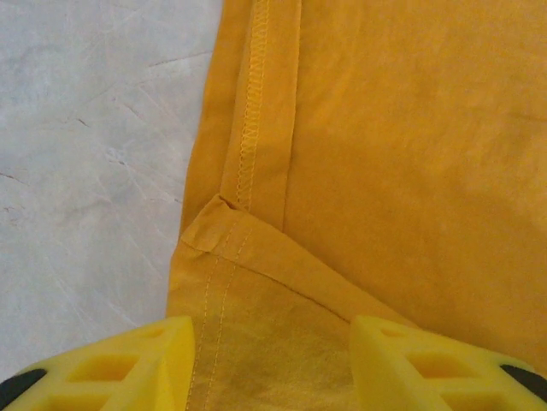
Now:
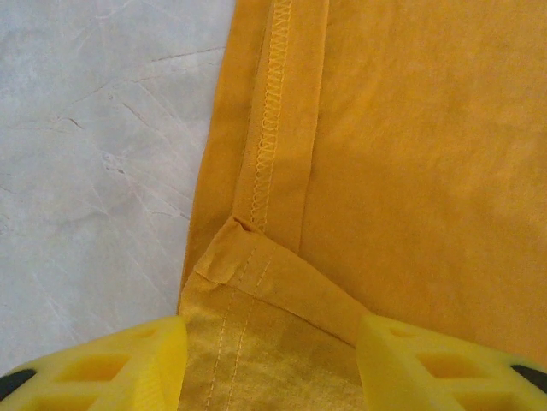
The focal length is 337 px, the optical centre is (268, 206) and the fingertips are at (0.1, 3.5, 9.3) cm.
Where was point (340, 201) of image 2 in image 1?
[320, 183]
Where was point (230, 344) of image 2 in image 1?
[214, 307]
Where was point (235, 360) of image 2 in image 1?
[219, 323]
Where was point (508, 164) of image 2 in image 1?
[478, 144]
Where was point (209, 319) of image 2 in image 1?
[194, 283]
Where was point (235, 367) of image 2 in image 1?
[220, 329]
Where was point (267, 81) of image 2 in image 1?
[249, 77]
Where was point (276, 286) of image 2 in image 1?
[256, 254]
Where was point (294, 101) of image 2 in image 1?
[273, 93]
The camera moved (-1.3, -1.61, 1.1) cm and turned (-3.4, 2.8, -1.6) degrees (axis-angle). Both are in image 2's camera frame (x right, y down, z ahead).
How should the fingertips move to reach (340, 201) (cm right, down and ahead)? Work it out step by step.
Match in image 1: (320, 183)
Lens distortion: small
Corrected for the turn = (320, 183) rotated by (3.4, -2.8, 1.6) degrees = (304, 164)
Disparity in y = 164 - 201 = -37 px
Pixels from centre = 164 - 206 = -42 px
Depth = (focal length * move down - pixels from centre * move ahead) / disparity = (337 * (-1.61) - (-42) * 1.1) / (-37) = (-542.57 - (-46.2)) / (-37) = -496.37 / (-37) = 13.4 cm
Right of the camera = (x - centre x) * depth / focal length = (340 - 268) * 13.4 / 337 = 2.9 cm
Down from the camera = (y - centre y) * depth / focal length = (201 - 206) * 13.4 / 337 = -0.2 cm
Offset = (right, down, depth) - fingertips = (2.9, -0.2, 13.4) - (0.1, 3.5, 9.3) = (2.8, -3.7, 4.1) cm
Between the fingers? no
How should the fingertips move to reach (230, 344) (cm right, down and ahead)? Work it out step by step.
Match in image 1: (214, 307)
Lens distortion: small
Corrected for the turn = (214, 307) rotated by (3.4, -2.8, 1.6) degrees = (195, 285)
Disparity in y = 285 - 344 = -59 px
Pixels from centre = 285 - 206 = 79 px
Depth = (focal length * move down - pixels from centre * move ahead) / disparity = (337 * (-1.61) - 79 * 1.1) / (-59) = (-542.57 - 86.9) / (-59) = -629.47 / (-59) = 10.7 cm
Right of the camera = (x - centre x) * depth / focal length = (230 - 268) * 10.7 / 337 = -1.2 cm
Down from the camera = (y - centre y) * depth / focal length = (344 - 206) * 10.7 / 337 = 4.4 cm
Offset = (right, down, depth) - fingertips = (-1.2, 4.4, 10.7) - (0.1, 3.5, 9.3) = (-1.3, 0.9, 1.4) cm
Between the fingers? maybe
